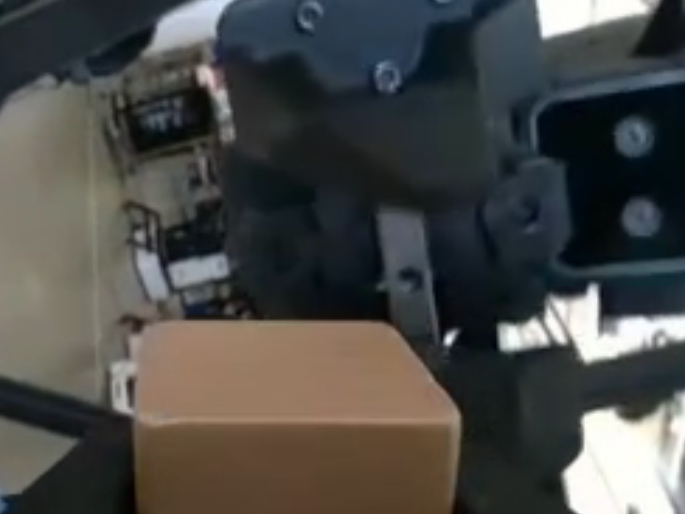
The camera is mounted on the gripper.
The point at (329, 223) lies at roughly 8.7in from the camera.
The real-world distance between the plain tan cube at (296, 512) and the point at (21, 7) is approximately 18.4in.
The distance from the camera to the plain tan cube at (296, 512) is 3.3in.
